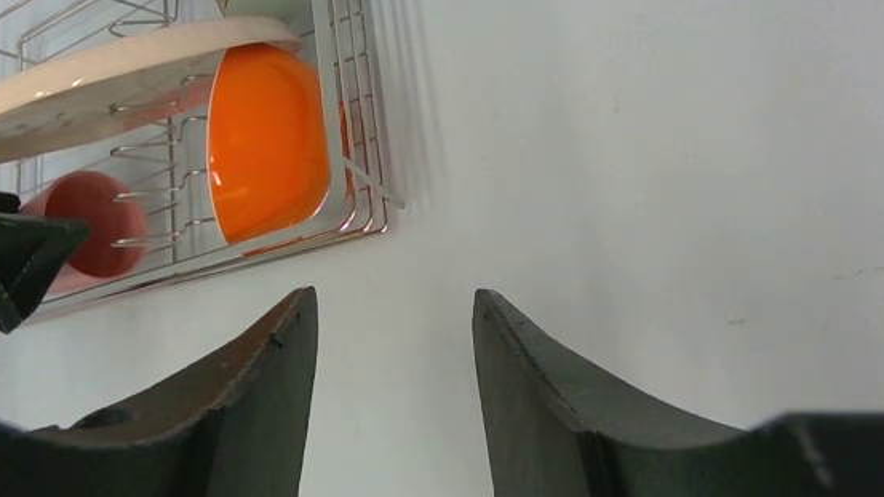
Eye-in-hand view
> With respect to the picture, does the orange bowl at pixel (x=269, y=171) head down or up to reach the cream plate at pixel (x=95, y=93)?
Up.
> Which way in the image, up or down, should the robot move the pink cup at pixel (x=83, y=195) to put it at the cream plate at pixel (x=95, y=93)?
Up.
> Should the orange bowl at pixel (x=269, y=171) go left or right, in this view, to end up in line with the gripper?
Right.
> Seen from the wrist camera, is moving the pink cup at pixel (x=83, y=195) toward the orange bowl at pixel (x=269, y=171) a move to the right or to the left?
Right.
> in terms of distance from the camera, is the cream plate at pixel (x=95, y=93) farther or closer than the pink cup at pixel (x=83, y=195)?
Closer.
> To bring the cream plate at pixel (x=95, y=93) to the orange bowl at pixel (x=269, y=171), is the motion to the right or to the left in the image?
Right.
